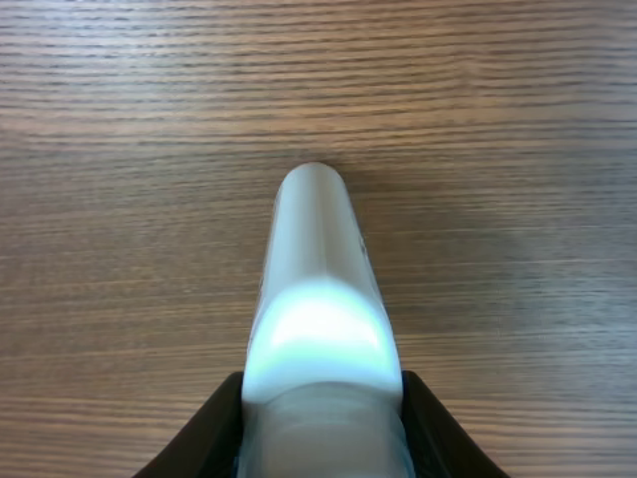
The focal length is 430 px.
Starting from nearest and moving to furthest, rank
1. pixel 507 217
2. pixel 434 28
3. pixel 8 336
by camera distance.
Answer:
pixel 434 28, pixel 507 217, pixel 8 336

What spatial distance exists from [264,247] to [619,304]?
6.04 inches

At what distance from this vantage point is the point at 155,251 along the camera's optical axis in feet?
0.578

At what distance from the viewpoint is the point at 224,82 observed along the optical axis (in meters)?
0.150

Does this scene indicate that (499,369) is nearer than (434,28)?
No

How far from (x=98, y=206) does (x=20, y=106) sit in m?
0.043

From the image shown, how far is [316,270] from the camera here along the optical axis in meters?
0.082

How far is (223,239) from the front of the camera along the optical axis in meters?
0.174

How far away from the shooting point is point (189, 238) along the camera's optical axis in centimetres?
17.4

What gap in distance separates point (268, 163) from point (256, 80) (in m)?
0.030

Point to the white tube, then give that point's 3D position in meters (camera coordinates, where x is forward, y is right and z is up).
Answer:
(316, 306), at (0.077, 0.000, -0.012)

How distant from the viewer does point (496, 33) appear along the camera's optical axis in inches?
5.59

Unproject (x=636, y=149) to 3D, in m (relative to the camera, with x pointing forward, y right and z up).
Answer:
(0.155, 0.118, 0.033)

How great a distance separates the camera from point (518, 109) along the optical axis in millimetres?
151

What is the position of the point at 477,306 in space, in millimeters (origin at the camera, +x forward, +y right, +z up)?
(183, 68, -29)

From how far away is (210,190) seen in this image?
0.166 meters

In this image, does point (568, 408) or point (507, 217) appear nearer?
point (507, 217)

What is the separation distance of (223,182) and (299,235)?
0.246ft
